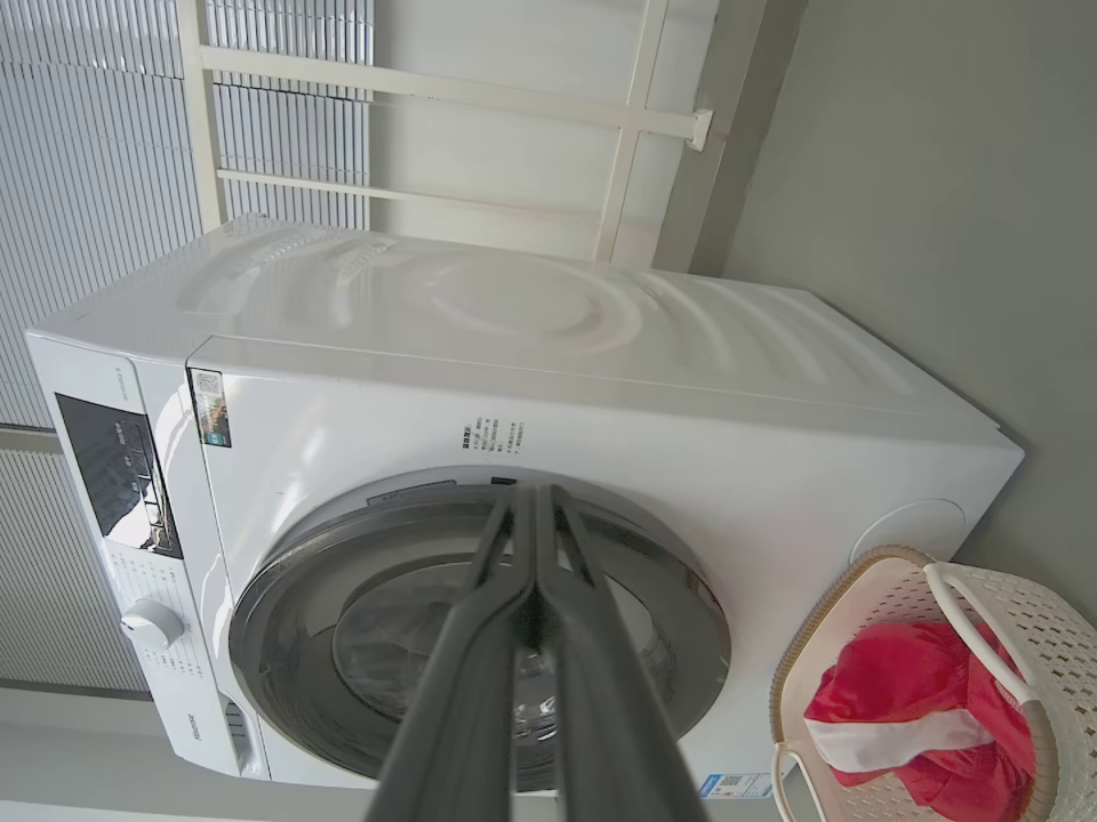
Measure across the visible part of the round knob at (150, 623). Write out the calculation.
Physical size ≈ 5.1 cm
Edge pixels: (132, 605), (171, 644)
Apparent size = sqrt((171 - 132)^2 + (644 - 605)^2) = 55 px
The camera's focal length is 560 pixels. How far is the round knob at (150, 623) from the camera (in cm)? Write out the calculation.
Distance = focal length * physical size / apparent size = 560 * 5.1 / 55 = 51.9 cm
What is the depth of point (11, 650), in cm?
202.3
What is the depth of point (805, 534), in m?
0.487
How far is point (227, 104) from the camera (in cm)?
117.0
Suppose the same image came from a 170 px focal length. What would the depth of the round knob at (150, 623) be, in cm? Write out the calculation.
Distance = focal length * physical size / apparent size = 170 * 5.1 / 55 = 15.8 cm
